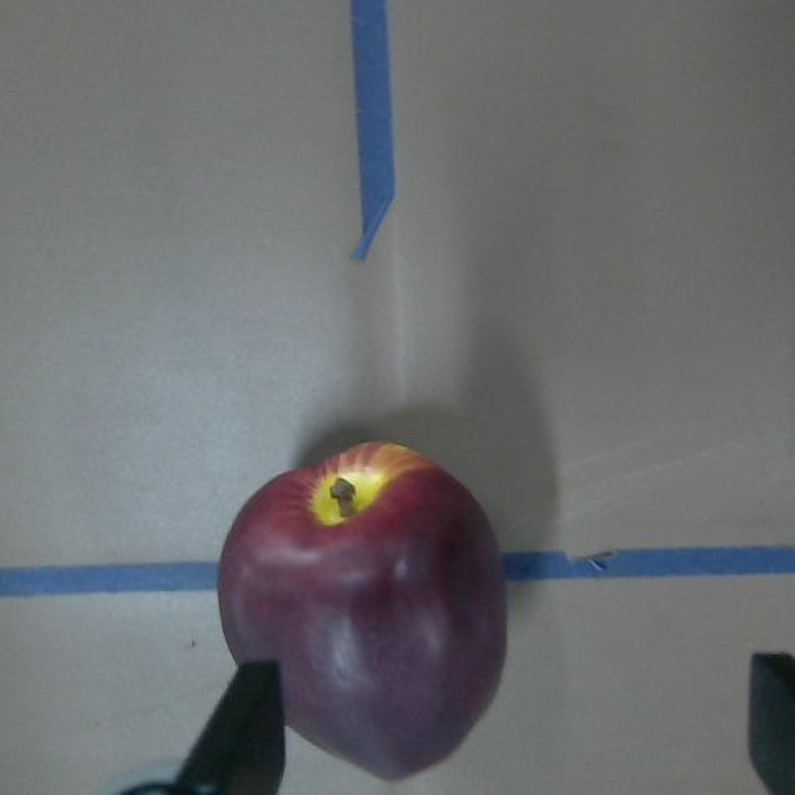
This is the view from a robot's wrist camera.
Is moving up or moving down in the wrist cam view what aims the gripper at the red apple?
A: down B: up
B

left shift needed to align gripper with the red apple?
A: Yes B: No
A

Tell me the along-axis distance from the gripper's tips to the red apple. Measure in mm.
23 mm

